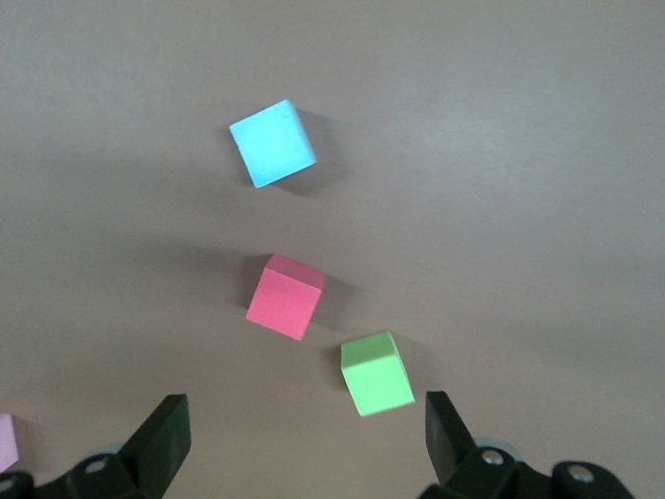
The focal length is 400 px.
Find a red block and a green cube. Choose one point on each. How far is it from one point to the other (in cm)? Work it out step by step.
Red block: at (284, 297), depth ≈ 40.0 cm
Green cube: at (376, 371), depth ≈ 41.0 cm
Difference in the image plane ≈ 12.0 cm
Depth difference = 41.0 - 40.0 = 1.0 cm
Straight-line distance = √(difference in the image plane² + depth difference²) = √(12.0² + 1.0²) = 12.0 cm
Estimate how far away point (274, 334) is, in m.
0.47
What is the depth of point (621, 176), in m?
0.42
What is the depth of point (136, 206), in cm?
44.1
